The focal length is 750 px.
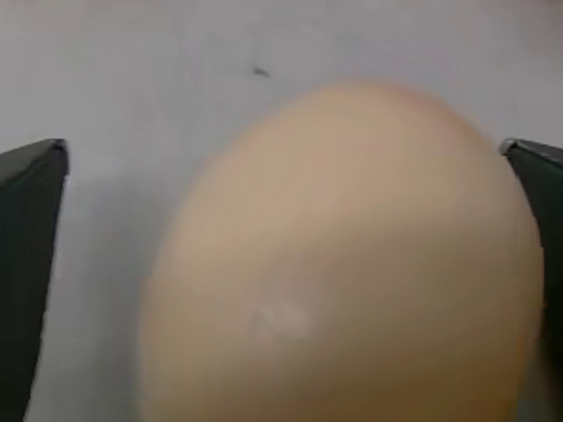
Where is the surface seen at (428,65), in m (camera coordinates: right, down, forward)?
(0.022, -0.022, 0.114)

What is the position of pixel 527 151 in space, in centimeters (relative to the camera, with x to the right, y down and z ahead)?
(3.2, -0.8, 10.0)

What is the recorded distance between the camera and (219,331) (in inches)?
2.85

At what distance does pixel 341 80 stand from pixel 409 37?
0.52 inches

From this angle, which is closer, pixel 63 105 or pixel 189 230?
pixel 189 230

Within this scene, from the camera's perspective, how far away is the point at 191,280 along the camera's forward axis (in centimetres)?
7.6

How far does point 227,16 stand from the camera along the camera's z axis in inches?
4.82

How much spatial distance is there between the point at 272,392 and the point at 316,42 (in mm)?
65

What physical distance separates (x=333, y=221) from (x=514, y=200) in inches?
0.79

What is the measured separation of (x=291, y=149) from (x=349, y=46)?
43 millimetres

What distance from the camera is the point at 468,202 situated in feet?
0.250

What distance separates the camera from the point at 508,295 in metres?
0.076

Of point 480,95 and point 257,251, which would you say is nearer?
point 257,251

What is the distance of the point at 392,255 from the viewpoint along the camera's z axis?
72mm

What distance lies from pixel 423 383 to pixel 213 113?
5.7 cm

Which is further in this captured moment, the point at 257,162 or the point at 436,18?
the point at 436,18

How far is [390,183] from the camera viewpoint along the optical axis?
0.247 ft

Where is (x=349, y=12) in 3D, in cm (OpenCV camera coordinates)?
(1.1, -3.2, 12.0)

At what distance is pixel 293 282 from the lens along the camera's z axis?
0.234 ft

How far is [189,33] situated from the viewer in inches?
4.80
